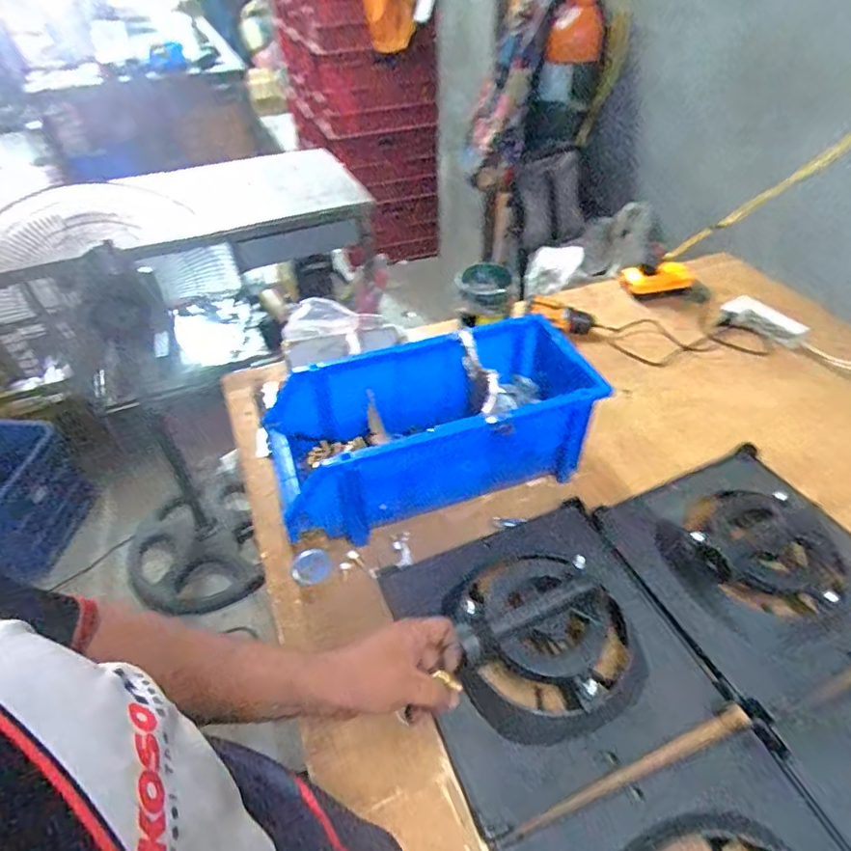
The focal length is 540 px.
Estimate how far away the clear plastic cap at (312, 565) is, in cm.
72.9
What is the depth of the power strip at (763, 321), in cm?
107.3
